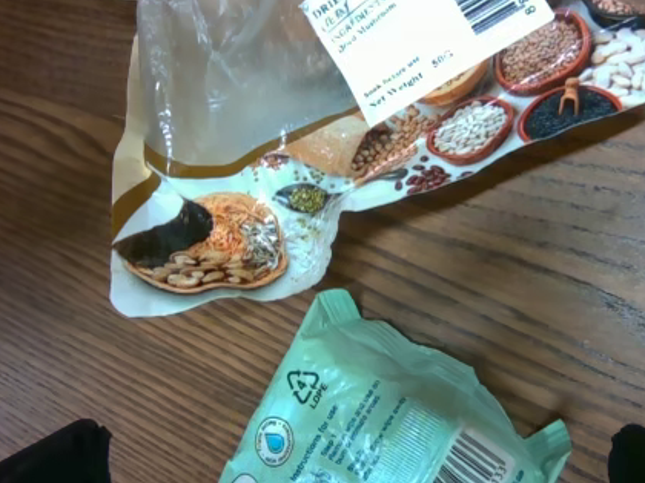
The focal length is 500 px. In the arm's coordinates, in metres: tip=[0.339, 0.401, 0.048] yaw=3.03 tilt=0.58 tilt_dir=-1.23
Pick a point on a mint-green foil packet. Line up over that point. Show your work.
Mint-green foil packet: pixel (384, 457)
Going straight down, the gripper lands at: (406, 414)
Offset right in the picture ≈ -0.006 m
Offset up in the picture ≈ -0.012 m
Picture right, in the arm's axes = (cos(yaw), sin(yaw)) = (cos(3.03), sin(3.03)) = (-0.994, 0.111)
Picture up, in the arm's axes = (-sin(yaw), cos(yaw)) = (-0.111, -0.994)
Move = offset right * picture right + offset up * picture up = -0.006 * (-0.994, 0.111) + (-0.012) * (-0.111, -0.994) = (0.007, 0.011) m
Target = tip + move = (0.339, 0.401) + (0.007, 0.011) = (0.346, 0.412) m
Distance to move = sqrt(0.007^2 + 0.011^2) = 0.013 m
Lined up already (within 0.02 m)? 0.013 < 0.02, so yes
